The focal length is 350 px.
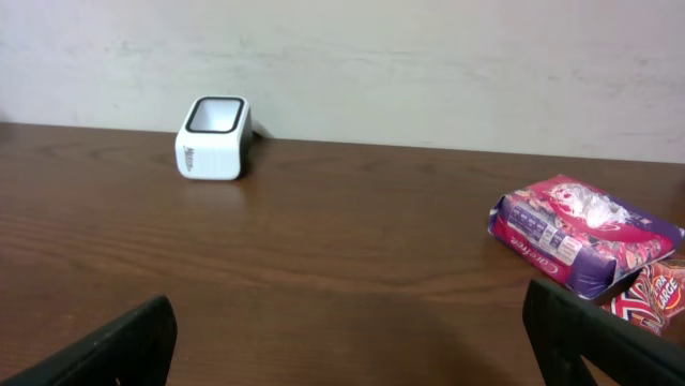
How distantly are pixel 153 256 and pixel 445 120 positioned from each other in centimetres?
45.8

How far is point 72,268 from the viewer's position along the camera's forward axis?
333 mm

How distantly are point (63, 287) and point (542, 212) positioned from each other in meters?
0.452

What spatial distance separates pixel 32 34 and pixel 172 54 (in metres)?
0.236

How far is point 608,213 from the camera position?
0.331m

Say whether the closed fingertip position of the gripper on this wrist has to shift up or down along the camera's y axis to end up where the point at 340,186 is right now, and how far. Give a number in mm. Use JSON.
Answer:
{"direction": "up", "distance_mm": 42}

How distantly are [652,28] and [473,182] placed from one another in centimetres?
32.1

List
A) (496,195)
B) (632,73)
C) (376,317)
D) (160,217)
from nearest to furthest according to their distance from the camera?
1. (376,317)
2. (160,217)
3. (496,195)
4. (632,73)

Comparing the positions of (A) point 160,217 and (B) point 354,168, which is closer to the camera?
(A) point 160,217

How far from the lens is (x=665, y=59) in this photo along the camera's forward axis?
0.496 m

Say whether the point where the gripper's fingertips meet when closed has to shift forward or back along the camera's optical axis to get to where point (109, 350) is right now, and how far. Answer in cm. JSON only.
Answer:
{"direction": "back", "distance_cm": 2.5}

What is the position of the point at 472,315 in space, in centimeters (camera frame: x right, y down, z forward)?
(11.6, 10.8, 30.0)

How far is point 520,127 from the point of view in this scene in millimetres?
561

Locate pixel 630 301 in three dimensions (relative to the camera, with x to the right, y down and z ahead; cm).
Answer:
(22.5, 8.5, 26.5)

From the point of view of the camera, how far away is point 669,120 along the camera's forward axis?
53.6cm

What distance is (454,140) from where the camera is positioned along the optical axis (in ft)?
1.909

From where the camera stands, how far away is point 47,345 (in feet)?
0.865

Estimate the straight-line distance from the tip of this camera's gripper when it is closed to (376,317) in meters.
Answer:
0.216

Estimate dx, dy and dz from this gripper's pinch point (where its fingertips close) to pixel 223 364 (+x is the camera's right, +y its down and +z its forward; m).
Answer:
(-0.086, 0.093, 0.161)

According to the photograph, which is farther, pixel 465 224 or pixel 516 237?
pixel 465 224

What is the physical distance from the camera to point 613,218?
32.7 centimetres

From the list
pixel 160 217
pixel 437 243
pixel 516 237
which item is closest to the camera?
pixel 516 237

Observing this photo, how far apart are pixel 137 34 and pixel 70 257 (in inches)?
14.80

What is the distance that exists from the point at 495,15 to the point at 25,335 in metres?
0.627

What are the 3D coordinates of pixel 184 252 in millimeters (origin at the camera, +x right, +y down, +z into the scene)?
(-160, 63, 357)

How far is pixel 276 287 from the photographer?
1.052ft

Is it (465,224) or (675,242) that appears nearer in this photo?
(675,242)
